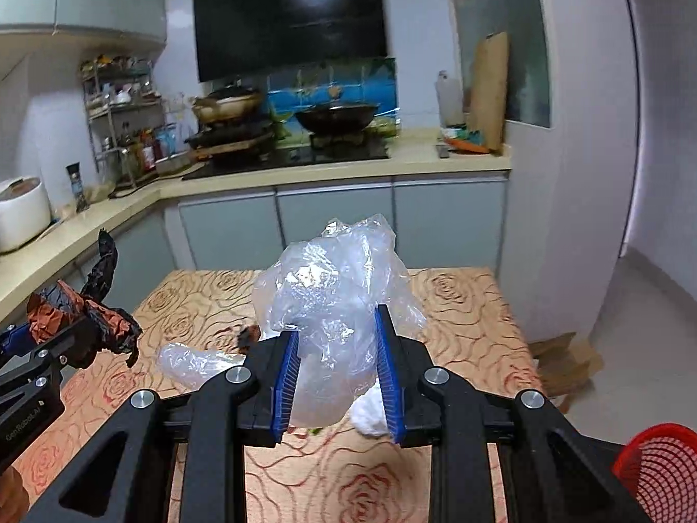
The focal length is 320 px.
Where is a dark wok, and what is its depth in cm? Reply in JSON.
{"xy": [321, 119], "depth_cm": 100.5}
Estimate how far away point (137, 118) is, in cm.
119.3
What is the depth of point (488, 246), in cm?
99.9
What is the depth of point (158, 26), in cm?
112.1
